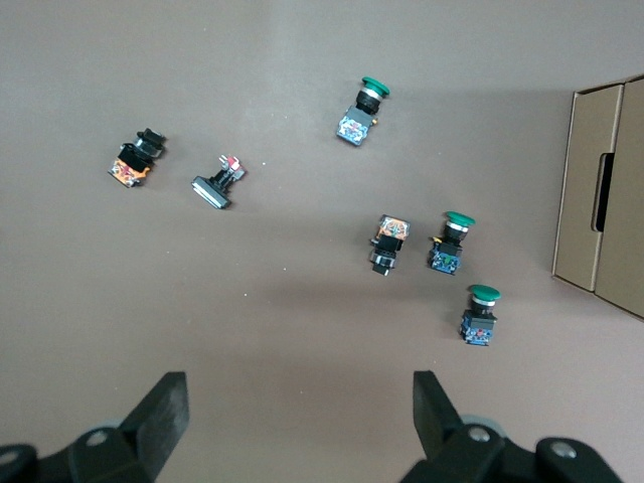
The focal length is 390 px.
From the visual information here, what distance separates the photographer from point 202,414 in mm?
584

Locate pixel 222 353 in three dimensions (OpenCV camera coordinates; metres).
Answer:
(-0.148, 0.161, 0.564)

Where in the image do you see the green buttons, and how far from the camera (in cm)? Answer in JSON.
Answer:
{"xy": [449, 243], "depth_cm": 51.3}

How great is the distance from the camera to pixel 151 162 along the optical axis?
1.663 ft

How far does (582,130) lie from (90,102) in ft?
2.045

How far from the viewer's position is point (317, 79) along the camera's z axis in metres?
0.491

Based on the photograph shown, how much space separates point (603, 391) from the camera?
569mm

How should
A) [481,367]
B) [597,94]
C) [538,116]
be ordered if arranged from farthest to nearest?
[481,367] > [538,116] > [597,94]

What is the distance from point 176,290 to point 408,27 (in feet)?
1.512

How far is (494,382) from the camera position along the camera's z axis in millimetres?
568

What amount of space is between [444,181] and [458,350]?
24.3cm

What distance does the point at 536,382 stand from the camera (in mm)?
567

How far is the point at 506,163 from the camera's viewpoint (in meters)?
0.508

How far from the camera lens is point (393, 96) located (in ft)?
1.619

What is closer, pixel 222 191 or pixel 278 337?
pixel 222 191

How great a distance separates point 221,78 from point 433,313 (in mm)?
422

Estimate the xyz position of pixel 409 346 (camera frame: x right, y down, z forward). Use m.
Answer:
(0.121, 0.149, 0.558)

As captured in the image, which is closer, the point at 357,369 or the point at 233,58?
the point at 233,58
